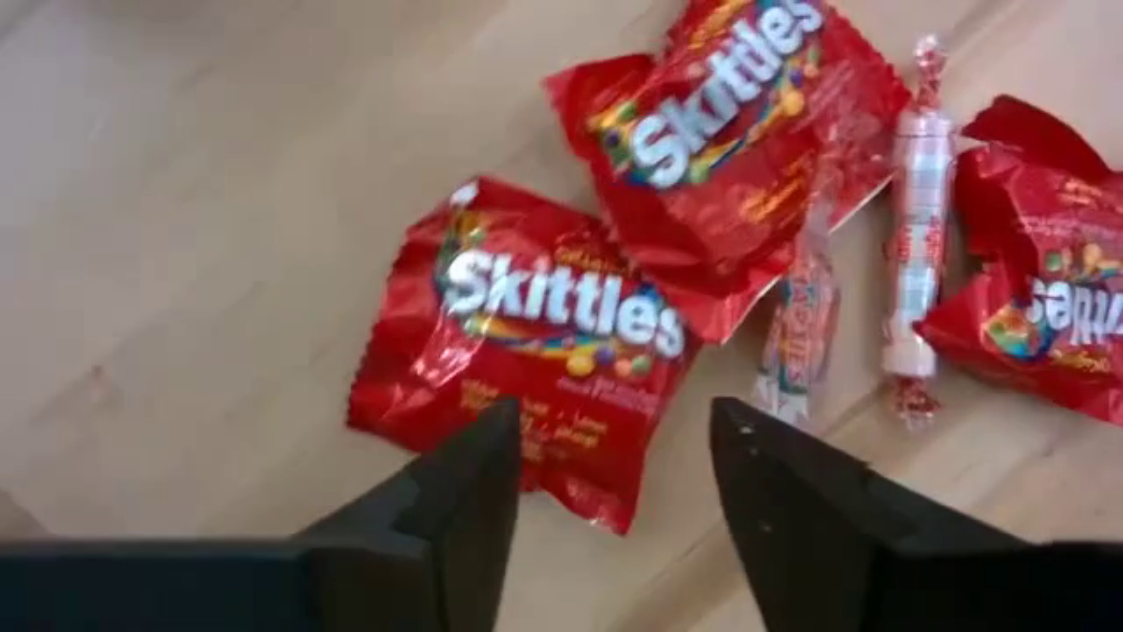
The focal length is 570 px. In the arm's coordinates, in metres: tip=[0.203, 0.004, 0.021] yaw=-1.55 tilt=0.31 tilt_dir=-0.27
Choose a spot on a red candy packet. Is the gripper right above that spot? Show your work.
Red candy packet: at (523, 316)
Where the gripper would land: (605, 402)
Error right in the image ≈ -0.018 m
Error up in the image ≈ 0.018 m
Image right, in the arm's axes = (cos(yaw), sin(yaw)) = (cos(-1.55), sin(-1.55)) = (0.021, -1.000)
Image up, in the arm's axes = (-sin(yaw), cos(yaw)) = (1.000, 0.021)
Move = error right × image right + error up × image up = -0.018 × (0.021, -1.000) + 0.018 × (1.000, 0.021) = (0.018, 0.018) m
Target = tip + move = (0.203, 0.004) + (0.018, 0.018) = (0.221, 0.022) m
Length of the move = √(0.018² + 0.018²) = 0.025 m
Lined up (within 0.02 m)? 0.025 ≥ 0.02, so no
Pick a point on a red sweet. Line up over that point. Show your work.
Red sweet: at (1027, 327)
Where the gripper would land: (605, 402)
Error right in the image ≈ 0.095 m
Error up in the image ≈ 0.016 m
Image right, in the arm's axes = (cos(yaw), sin(yaw)) = (cos(-1.55), sin(-1.55)) = (0.021, -1.000)
Image up, in the arm's axes = (-sin(yaw), cos(yaw)) = (1.000, 0.021)
Move = error right × image right + error up × image up = 0.095 × (0.021, -1.000) + 0.016 × (1.000, 0.021) = (0.018, -0.095) m
Target = tip + move = (0.203, 0.004) + (0.018, -0.095) = (0.221, -0.091) m
Length of the move = √(0.018² + (-0.095)²) = 0.097 m
Already lined up (within 0.02 m)? 0.097 ≥ 0.02, so no
